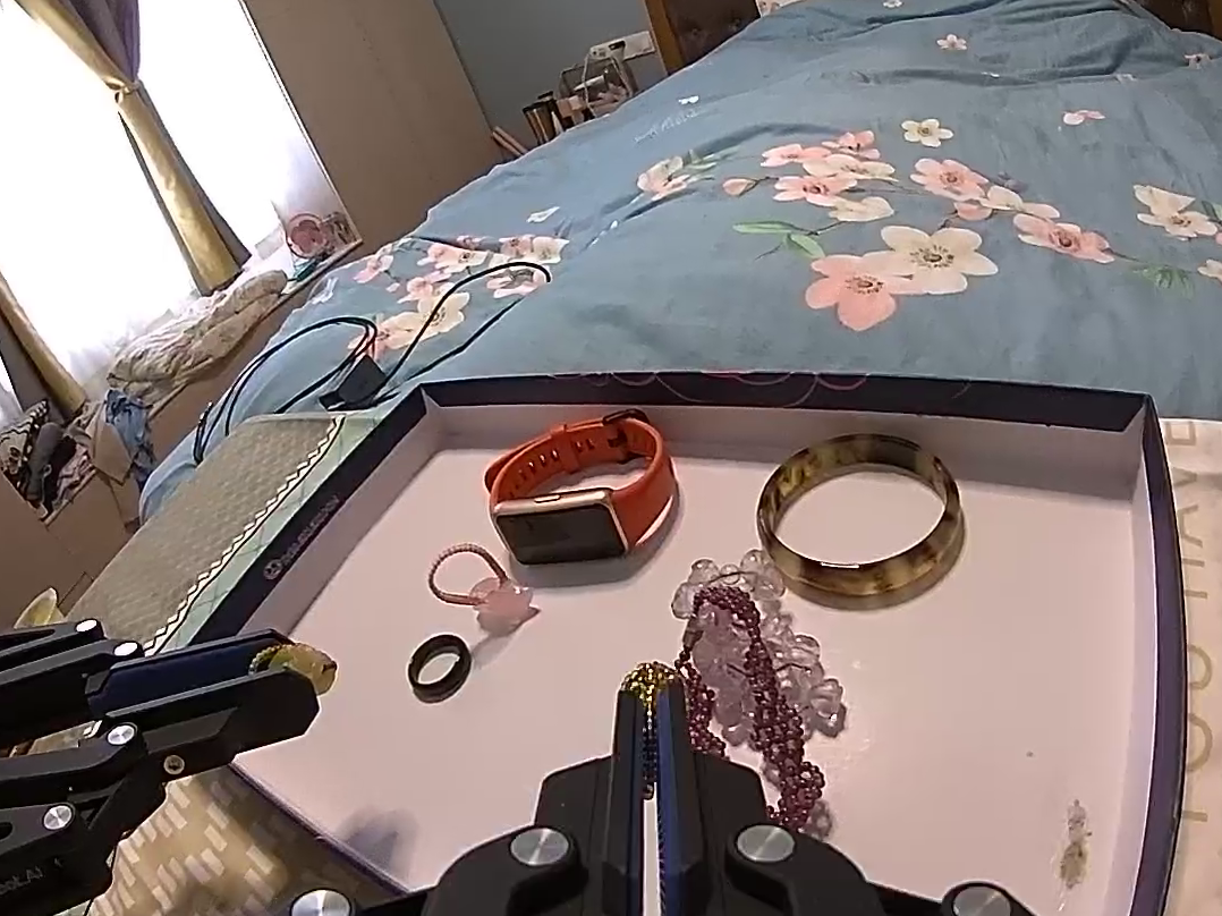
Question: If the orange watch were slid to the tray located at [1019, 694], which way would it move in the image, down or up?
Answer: down

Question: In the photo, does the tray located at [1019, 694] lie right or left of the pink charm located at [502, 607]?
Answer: right

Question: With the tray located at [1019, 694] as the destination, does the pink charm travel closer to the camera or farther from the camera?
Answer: closer

